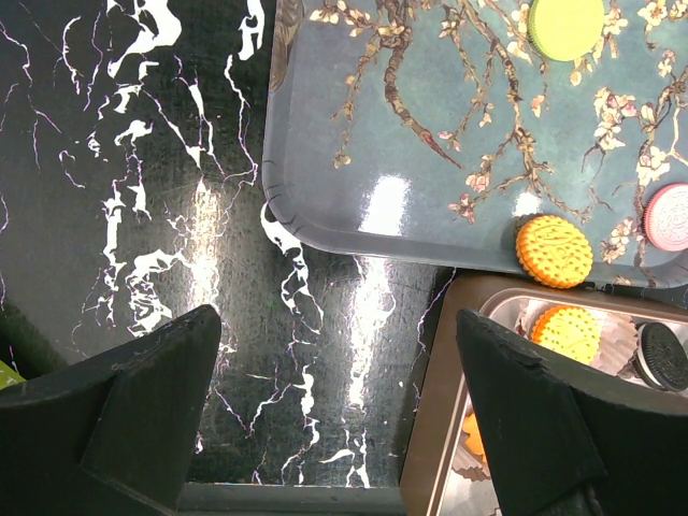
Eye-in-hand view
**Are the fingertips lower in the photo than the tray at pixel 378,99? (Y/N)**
Y.

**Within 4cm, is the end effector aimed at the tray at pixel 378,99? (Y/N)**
Y.

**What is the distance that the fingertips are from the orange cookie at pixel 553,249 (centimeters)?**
~16.5cm.

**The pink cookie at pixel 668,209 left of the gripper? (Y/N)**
N.

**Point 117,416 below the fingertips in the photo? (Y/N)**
Y.

